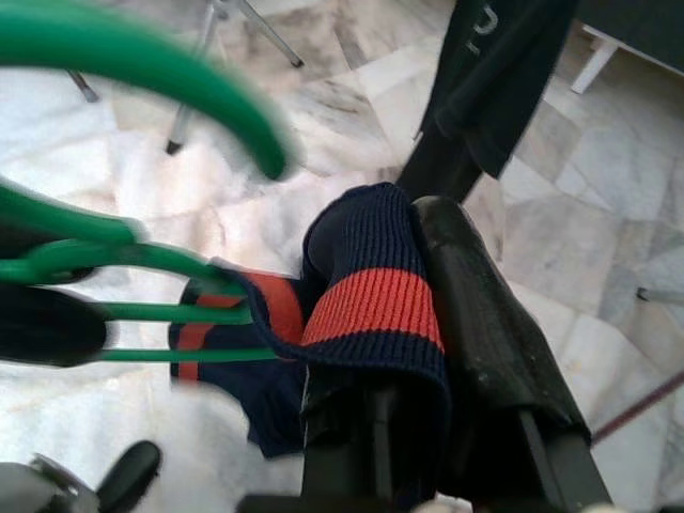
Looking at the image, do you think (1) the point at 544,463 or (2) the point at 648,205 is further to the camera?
(2) the point at 648,205

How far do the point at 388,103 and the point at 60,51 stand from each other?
1.213 metres

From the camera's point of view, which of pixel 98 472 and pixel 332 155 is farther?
pixel 332 155

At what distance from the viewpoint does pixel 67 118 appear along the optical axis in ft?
3.430

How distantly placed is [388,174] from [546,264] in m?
0.435

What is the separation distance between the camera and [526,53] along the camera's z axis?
1.536 ft

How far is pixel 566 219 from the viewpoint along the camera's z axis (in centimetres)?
110.3

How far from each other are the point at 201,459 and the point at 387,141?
837 mm

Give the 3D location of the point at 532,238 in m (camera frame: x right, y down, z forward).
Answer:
(0.464, -0.030, 1.062)

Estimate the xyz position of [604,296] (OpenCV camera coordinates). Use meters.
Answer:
(0.611, 0.106, 1.013)

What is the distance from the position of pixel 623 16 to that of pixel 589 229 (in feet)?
1.727

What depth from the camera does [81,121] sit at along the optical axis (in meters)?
1.047

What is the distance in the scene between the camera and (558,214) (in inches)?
43.67

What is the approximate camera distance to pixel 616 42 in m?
1.119

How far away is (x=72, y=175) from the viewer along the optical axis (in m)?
0.972

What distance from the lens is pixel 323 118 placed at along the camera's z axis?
3.780ft

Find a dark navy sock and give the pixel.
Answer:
(369, 290)
